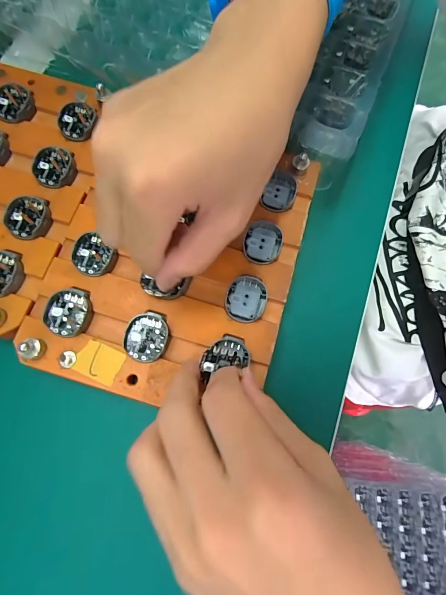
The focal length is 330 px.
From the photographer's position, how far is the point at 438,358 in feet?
1.089

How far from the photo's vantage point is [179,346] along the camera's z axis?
0.667ft

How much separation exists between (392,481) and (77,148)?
569 mm

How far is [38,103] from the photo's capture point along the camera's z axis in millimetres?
239

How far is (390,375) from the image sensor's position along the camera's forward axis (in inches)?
13.81

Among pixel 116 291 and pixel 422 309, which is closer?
pixel 116 291

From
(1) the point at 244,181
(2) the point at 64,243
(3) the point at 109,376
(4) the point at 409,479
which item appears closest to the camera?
(1) the point at 244,181

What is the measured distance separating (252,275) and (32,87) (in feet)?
0.719

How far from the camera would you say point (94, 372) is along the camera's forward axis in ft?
0.632

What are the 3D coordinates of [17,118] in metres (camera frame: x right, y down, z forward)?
(-0.147, -0.128, 0.231)

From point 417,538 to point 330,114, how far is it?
56.3 cm

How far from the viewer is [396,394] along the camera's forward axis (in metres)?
0.395

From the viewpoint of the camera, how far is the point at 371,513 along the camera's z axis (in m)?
0.479

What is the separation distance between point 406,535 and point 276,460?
20.08 inches

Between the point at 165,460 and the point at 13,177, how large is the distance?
211mm

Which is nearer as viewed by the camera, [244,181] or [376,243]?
[244,181]

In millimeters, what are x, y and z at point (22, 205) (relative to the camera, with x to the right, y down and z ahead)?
(-131, -61, 213)

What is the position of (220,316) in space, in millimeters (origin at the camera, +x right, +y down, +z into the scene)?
(-2, 12, 203)

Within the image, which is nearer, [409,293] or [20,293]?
[20,293]

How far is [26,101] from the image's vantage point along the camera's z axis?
0.762ft

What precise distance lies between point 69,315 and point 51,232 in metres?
0.060

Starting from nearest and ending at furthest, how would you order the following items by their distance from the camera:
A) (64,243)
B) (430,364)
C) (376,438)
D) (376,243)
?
(64,243) < (376,243) < (430,364) < (376,438)

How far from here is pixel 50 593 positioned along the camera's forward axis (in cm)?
42.6
